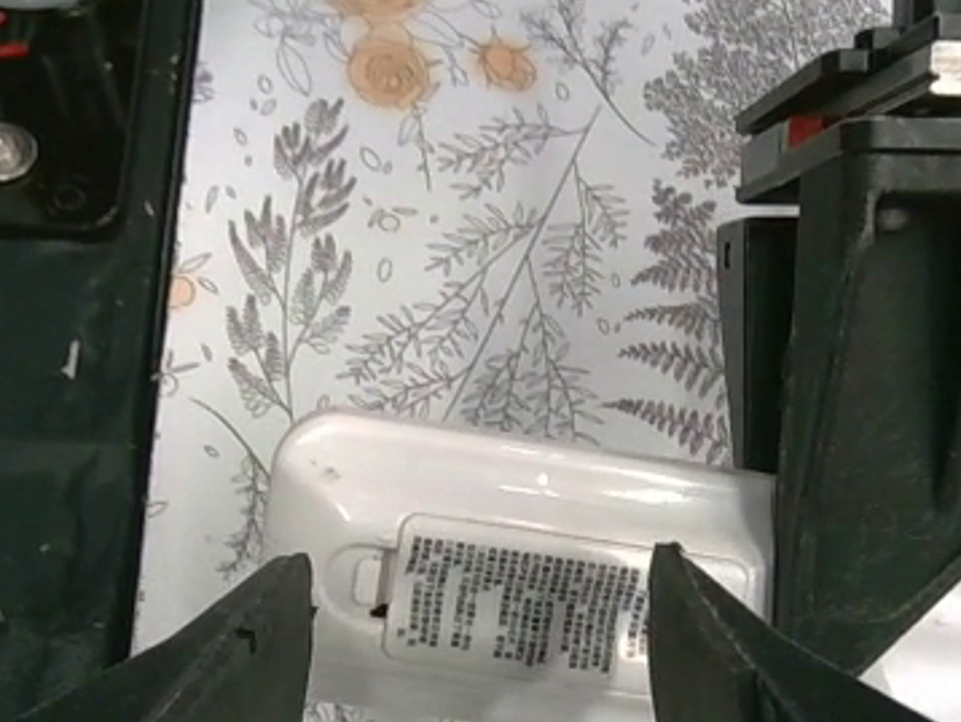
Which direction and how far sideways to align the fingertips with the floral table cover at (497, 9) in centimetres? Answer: 0.3 cm right
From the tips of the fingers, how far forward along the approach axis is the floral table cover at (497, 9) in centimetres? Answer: 26.2 cm
